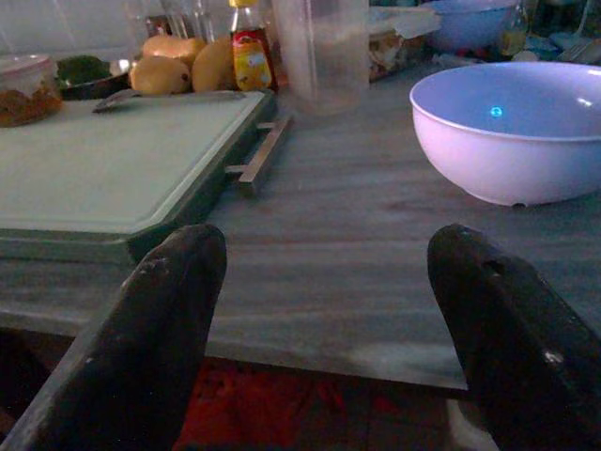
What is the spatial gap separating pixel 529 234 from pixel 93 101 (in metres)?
0.508

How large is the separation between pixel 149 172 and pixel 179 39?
0.352 metres

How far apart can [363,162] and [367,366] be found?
18.7 centimetres

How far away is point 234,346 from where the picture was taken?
0.185 meters

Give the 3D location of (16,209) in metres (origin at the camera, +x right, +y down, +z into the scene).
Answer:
(-0.208, -0.013, 0.269)

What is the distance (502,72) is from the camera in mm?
284

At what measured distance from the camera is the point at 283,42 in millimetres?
410

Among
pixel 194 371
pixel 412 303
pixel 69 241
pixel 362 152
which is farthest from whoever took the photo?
pixel 362 152

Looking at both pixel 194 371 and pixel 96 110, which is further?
pixel 96 110

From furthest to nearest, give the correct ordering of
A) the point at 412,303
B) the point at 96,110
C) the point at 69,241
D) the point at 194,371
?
the point at 96,110, the point at 69,241, the point at 412,303, the point at 194,371

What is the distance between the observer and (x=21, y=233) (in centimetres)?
24.7

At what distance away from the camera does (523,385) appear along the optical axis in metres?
0.061

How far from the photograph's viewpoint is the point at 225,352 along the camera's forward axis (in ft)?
0.619

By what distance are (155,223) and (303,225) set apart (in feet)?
0.308

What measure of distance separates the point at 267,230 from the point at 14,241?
0.549ft

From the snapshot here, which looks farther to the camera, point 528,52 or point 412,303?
point 528,52

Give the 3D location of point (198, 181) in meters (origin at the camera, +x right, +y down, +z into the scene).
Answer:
(-0.077, -0.033, 0.274)

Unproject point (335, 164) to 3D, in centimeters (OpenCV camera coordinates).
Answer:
(2.6, -5.2, 31.6)

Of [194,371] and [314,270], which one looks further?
[314,270]

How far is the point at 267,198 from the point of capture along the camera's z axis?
285 millimetres

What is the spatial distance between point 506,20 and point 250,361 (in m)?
0.547

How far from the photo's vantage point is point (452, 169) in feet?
0.745

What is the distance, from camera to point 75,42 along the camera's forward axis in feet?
2.654
